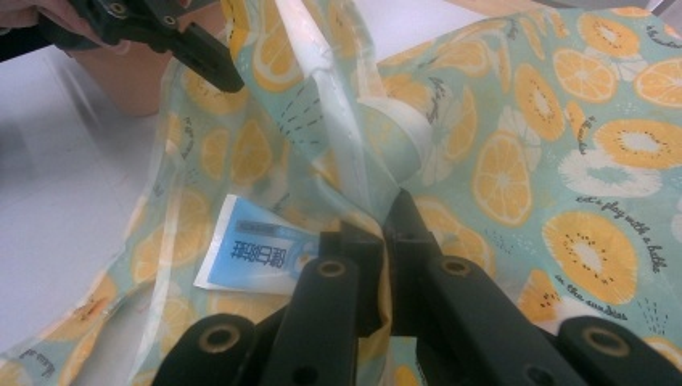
The nearer to the camera, of the ridge @ [354, 161] and the point at [200, 283], is the ridge @ [354, 161].
The distance from the camera to the point at [121, 143] is 29.6 centimeters.
The distance between the lens and the point at [66, 293] is 21.7 centimeters.
Between the point at [58, 349] and the point at [359, 171], the one lying at greater depth is the point at [58, 349].
The camera is separated from the point at [66, 341] by 19.3 centimeters.
The point at [98, 303] is at a depth of 20.6 centimeters.
